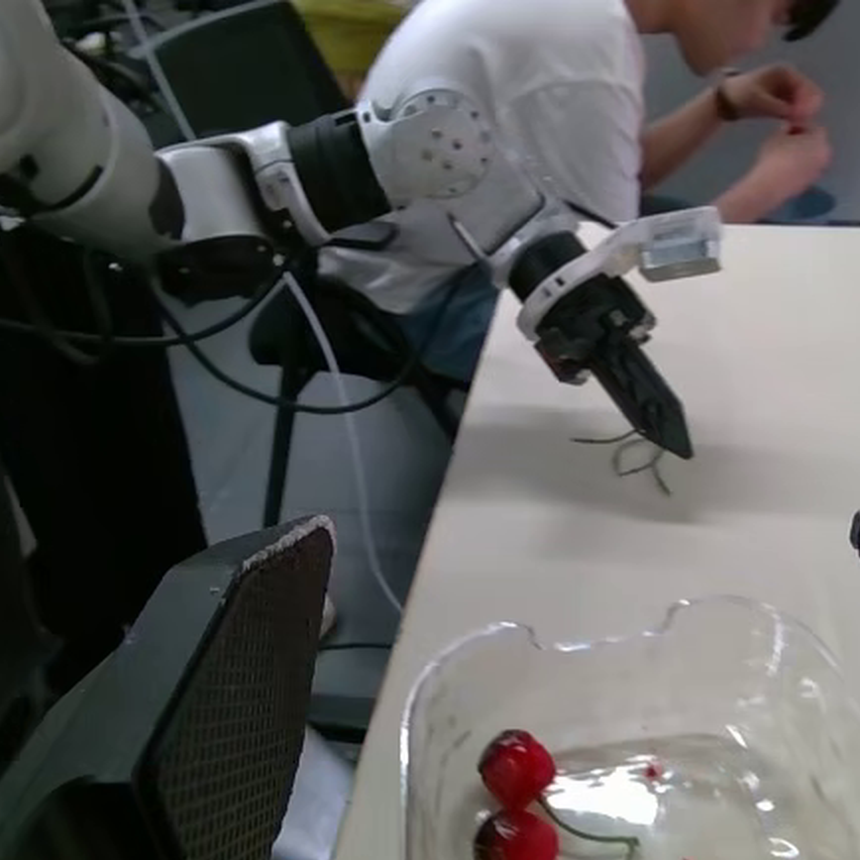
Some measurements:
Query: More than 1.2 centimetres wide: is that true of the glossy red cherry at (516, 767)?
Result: yes
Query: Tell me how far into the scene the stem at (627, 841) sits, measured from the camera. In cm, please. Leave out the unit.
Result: 29.6
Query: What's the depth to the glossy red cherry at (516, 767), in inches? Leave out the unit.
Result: 11.5
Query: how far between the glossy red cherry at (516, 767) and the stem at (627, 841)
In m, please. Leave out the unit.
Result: 0.052
